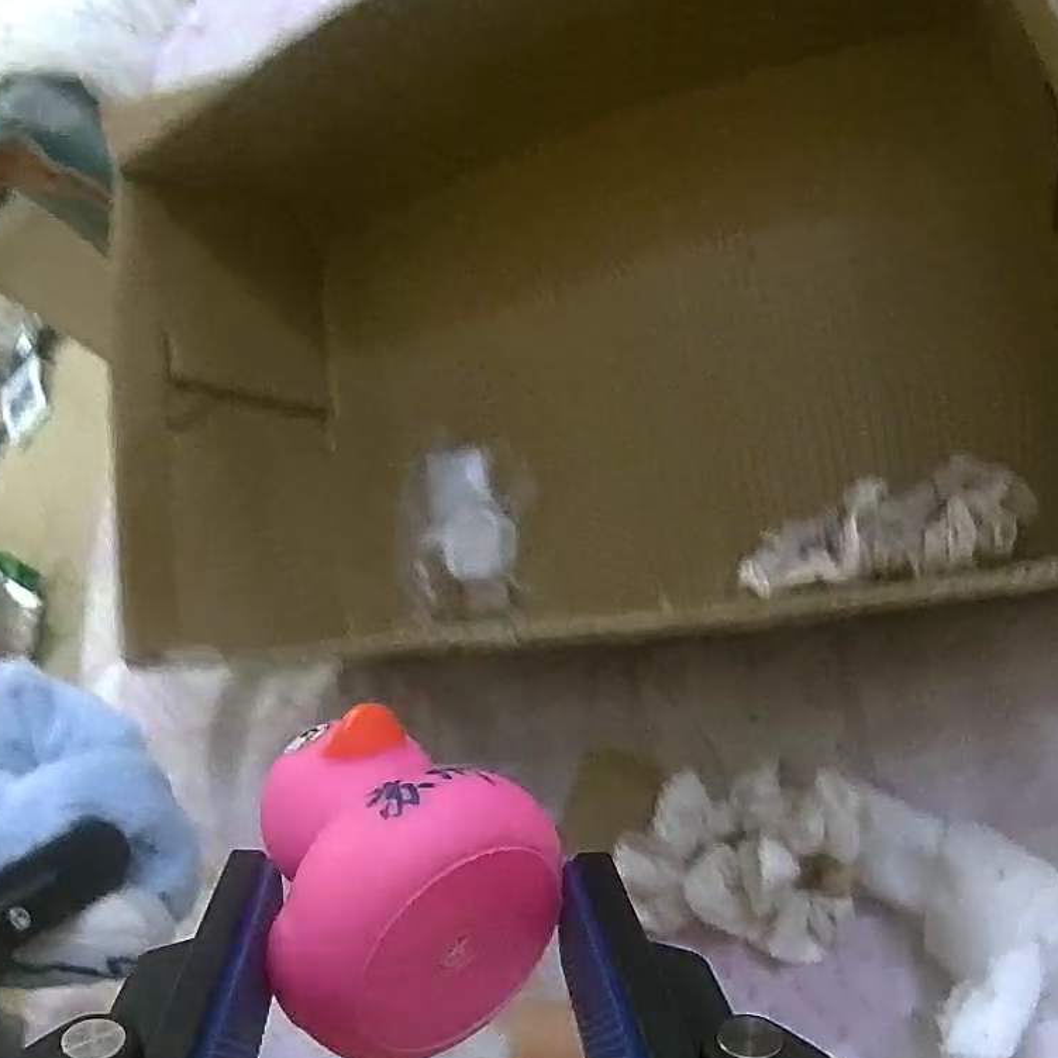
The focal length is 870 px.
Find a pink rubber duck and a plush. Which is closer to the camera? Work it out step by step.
Pink rubber duck: at (403, 909), depth ≈ 10.1 cm
Plush: at (51, 796), depth ≈ 19.5 cm
Depths: 10.1 < 19.5
Closer: pink rubber duck
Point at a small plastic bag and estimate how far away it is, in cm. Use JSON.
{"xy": [465, 529], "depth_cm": 28.9}
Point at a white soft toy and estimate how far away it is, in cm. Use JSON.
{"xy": [979, 923], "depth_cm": 14.7}
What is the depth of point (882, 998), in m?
0.170
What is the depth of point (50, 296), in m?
0.940
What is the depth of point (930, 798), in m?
0.174
